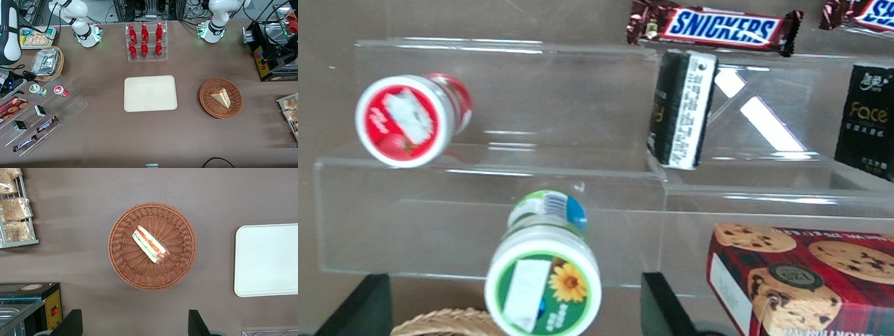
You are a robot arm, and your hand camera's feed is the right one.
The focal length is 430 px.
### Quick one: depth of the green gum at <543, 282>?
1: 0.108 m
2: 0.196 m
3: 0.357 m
2

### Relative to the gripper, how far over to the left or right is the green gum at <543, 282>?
Right 0.009 m

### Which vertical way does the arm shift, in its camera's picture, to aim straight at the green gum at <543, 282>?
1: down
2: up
1

